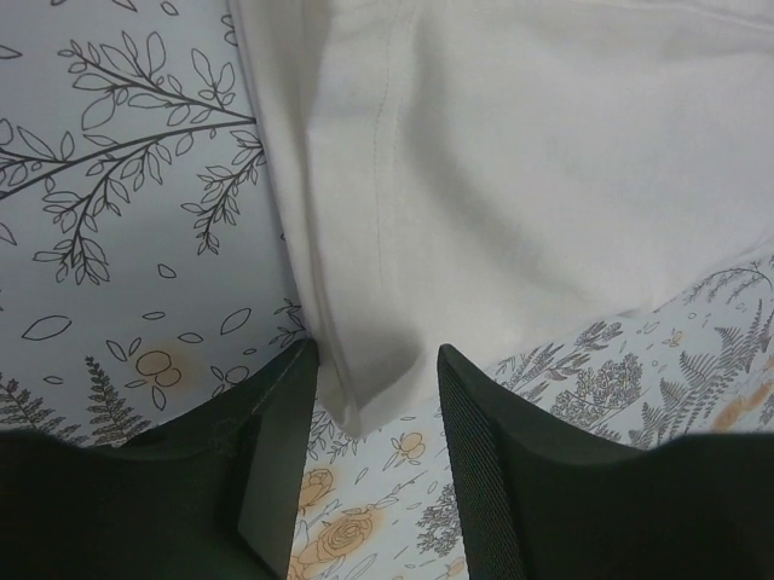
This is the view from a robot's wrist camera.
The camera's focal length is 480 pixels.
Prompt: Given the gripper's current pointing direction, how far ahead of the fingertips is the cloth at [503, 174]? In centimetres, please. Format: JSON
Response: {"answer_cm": 3.5}

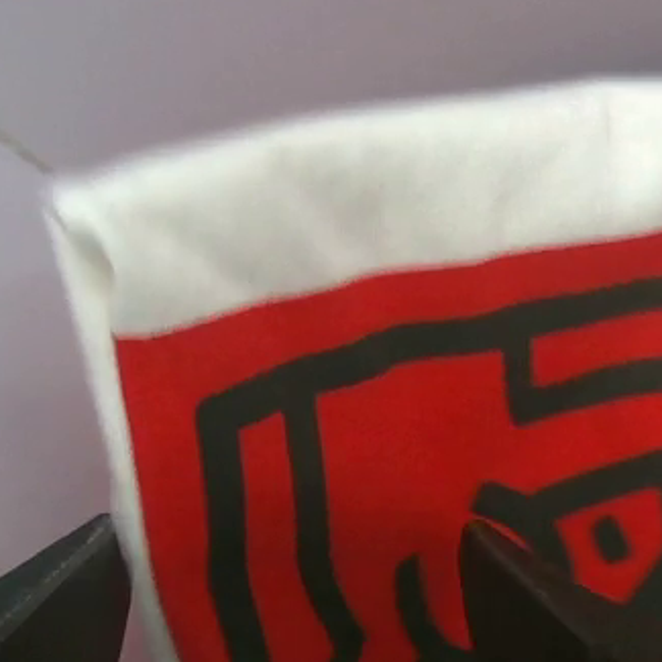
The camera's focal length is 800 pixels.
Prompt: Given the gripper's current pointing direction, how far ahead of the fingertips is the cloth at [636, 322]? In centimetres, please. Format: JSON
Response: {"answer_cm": 4.9}

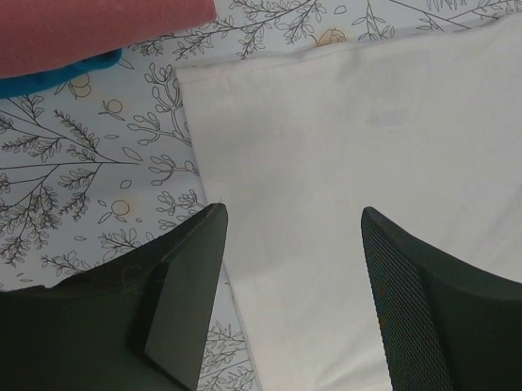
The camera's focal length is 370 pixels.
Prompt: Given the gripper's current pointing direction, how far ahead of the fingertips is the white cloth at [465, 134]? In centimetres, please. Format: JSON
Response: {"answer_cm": 8.5}

